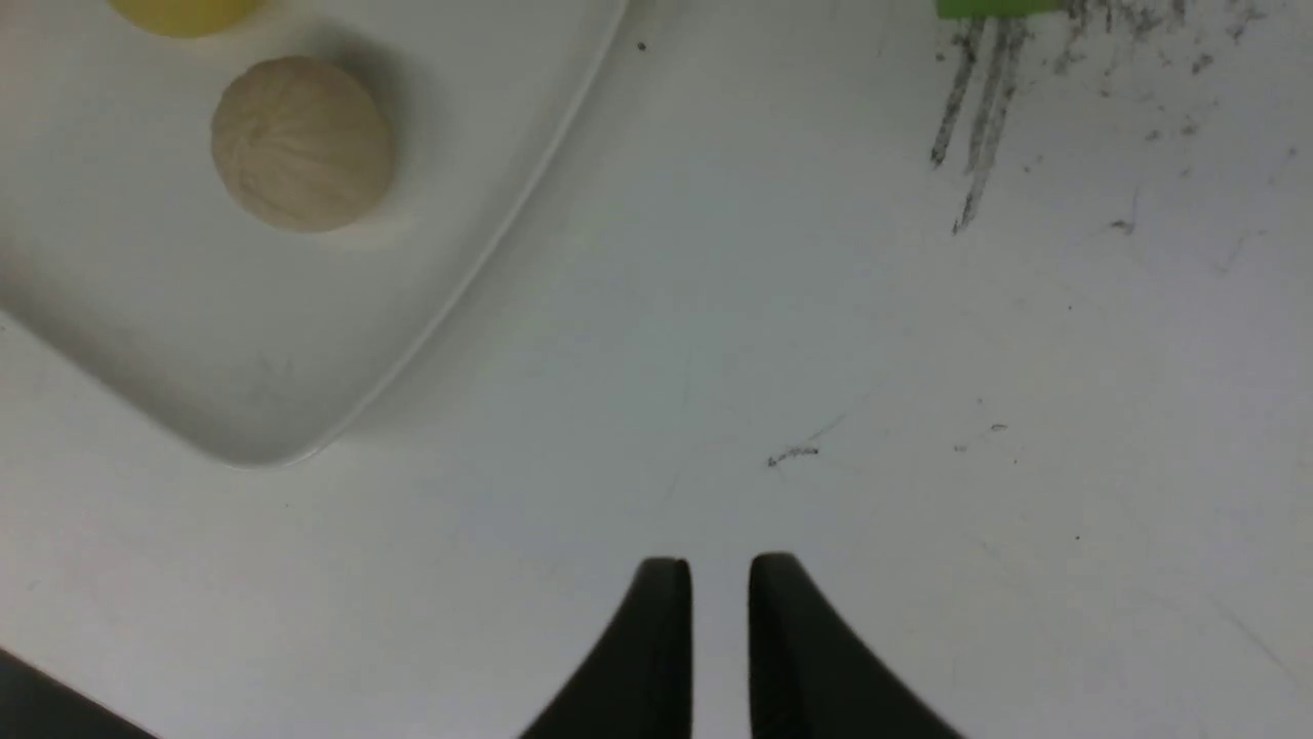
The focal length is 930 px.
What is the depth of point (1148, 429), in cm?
28.3
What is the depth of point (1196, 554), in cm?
28.1
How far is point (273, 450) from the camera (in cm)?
31.0
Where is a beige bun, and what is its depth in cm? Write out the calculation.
Position in the image: (302, 144)
Edge pixels: (231, 194), (373, 98)
Size in pixels = sqrt((373 - 231)^2 + (194 - 98)^2) = 171 px
Physical size: about 5.1 cm
Depth = focal length * physical size / size in pixels = 930 * 5.1 / 171 = 27.7 cm
